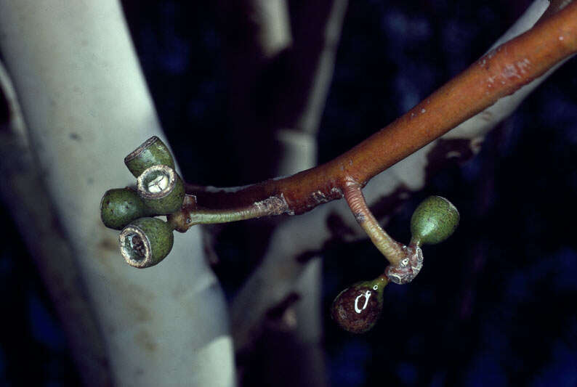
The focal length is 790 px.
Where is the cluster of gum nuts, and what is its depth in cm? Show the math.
Pixel: (370, 292)
Edge pixels: (341, 327), (450, 202)
Span in pixels = sqrt((450 - 341)**2 + (327 - 202)**2) = 166 px
True span ~ 2.1 cm
Distance from the camera = focal length * true span / span in pixels = 790 * 2.1 / 166 = 10.0 cm
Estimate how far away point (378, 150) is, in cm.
10.1
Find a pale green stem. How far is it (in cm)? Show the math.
Pixel: (372, 224)
Edge pixels: (345, 185), (398, 263)
Span in pixels = sqrt((398 - 345)**2 + (263 - 185)**2) = 94 px
True span ~ 1.2 cm
Distance from the camera = focal length * true span / span in pixels = 790 * 1.2 / 94 = 10.1 cm
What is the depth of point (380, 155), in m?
0.101
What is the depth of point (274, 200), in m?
0.108
